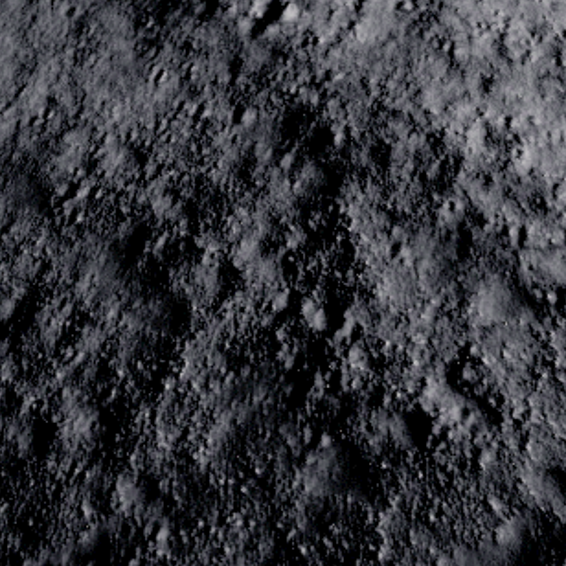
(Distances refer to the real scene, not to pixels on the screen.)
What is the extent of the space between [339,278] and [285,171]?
2.75 m

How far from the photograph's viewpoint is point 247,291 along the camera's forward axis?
1039 centimetres

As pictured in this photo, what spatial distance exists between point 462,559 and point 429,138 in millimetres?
8140

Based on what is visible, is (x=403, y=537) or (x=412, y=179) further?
(x=412, y=179)

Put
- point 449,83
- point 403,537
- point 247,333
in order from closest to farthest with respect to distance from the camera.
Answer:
point 403,537, point 247,333, point 449,83

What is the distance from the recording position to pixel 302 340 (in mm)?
9757

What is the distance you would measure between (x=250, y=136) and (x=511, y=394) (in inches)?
281

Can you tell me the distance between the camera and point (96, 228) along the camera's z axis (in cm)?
1125

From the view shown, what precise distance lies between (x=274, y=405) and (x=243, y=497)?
1.54 m

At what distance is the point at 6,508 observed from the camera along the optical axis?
320 inches

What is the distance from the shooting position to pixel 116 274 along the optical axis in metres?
10.6

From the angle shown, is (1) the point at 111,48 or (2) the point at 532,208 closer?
(2) the point at 532,208

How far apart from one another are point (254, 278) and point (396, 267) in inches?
96.4

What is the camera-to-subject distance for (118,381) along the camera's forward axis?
936cm

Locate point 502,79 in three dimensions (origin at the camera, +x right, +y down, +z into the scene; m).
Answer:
(4.45, -4.01, 13.87)

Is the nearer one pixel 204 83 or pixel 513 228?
pixel 513 228

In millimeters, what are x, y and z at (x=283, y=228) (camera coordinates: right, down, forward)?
(-35, -899, 11257)

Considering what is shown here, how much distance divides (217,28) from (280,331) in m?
8.46

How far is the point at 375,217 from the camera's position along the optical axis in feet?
37.4

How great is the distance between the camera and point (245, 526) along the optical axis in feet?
25.9

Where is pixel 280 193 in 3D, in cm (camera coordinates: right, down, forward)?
(-11, -158, 1179)

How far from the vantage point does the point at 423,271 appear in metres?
10.6

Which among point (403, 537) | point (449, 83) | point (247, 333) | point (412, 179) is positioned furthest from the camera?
point (449, 83)
